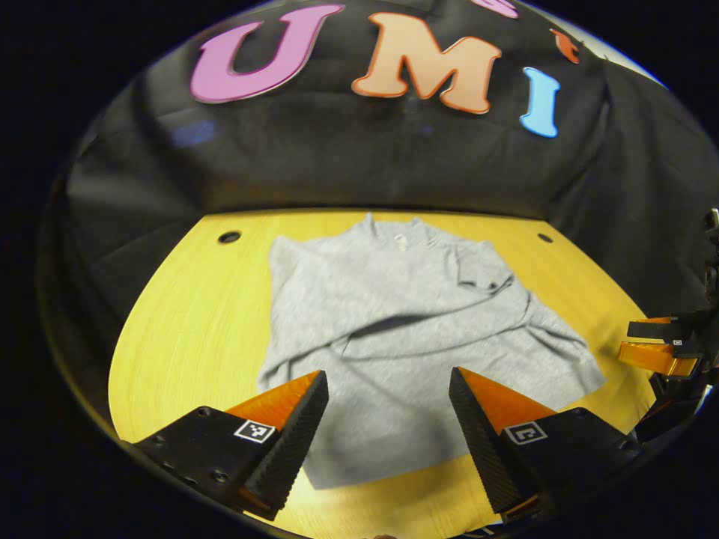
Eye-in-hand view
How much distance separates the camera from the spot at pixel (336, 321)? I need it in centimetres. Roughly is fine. approx. 27cm
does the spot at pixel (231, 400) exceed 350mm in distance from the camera no
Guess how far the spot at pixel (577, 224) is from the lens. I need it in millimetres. approx. 583mm
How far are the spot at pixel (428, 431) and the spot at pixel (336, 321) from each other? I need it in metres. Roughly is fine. approx. 0.17m
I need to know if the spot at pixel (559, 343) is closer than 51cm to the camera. yes
